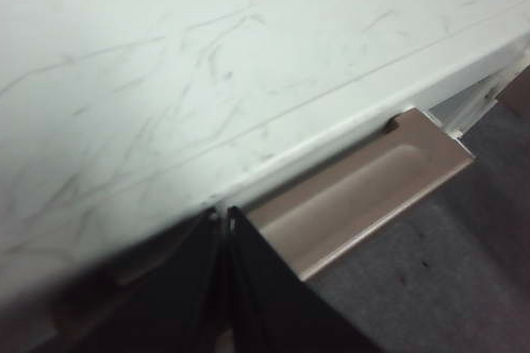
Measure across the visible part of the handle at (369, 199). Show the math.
Physical size ≈ 2.3 cm
Edge pixels: (341, 160), (386, 223)
Apparent size = √((386 - 341)² + (223 - 160)²) = 77 px
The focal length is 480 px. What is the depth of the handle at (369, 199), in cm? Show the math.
Depth = focal length × physical size / apparent size = 480 × 2.3 / 77 = 14.3 cm
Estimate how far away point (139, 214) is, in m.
0.117
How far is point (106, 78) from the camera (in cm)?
14.1
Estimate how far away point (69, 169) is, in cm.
12.1
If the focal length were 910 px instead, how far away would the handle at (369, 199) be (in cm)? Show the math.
Depth = focal length × physical size / apparent size = 910 × 2.3 / 77 = 27.2 cm
